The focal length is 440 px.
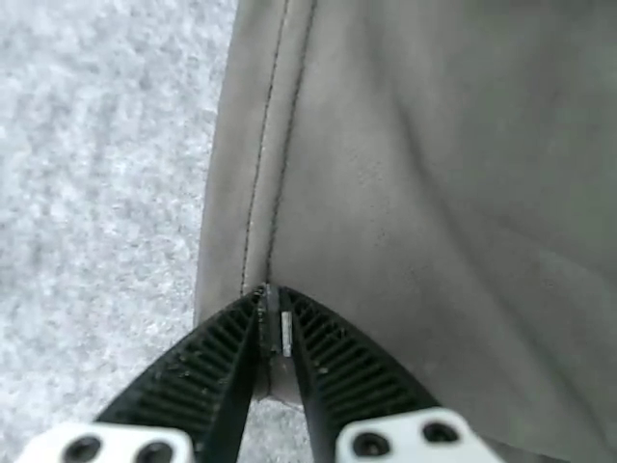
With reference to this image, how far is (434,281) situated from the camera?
0.404ft

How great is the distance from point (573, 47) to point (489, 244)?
0.177 feet

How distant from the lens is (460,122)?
0.379 ft

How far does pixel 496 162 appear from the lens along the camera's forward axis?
0.386ft

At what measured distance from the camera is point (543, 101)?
0.115m

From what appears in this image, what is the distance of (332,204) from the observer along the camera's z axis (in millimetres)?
120

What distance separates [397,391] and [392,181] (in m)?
0.055

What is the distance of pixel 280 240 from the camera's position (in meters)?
0.121

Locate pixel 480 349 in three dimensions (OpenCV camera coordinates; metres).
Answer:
(0.053, 0.035, 0.126)

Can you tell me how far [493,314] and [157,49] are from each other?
0.116 metres

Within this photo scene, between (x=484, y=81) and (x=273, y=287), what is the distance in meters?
0.078

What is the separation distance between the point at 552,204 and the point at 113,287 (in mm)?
124

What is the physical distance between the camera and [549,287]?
0.408 ft

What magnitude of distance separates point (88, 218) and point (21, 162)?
0.072ft

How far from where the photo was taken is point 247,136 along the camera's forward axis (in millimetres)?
115

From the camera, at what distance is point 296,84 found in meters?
0.112

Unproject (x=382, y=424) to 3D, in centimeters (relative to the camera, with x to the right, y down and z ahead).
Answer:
(1.4, 3.3, 7.4)

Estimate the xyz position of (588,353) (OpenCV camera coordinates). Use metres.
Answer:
(0.085, 0.037, 0.127)
